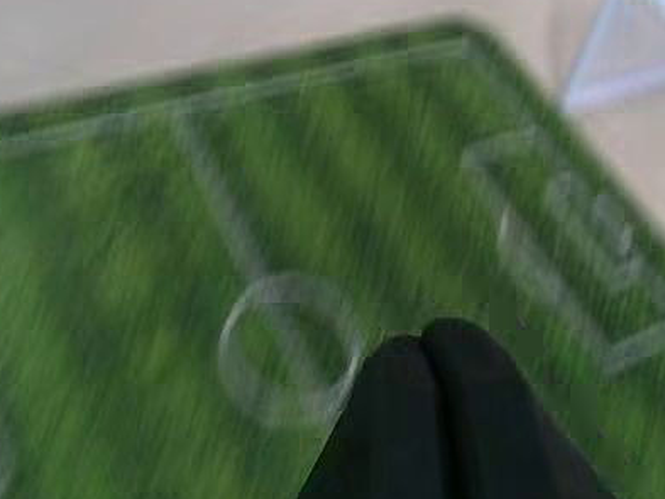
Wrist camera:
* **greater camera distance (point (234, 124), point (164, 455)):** point (234, 124)
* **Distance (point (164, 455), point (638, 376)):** 131 millimeters
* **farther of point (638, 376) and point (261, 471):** point (638, 376)
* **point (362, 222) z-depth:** 204 millimeters
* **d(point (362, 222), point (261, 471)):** 86 millimeters
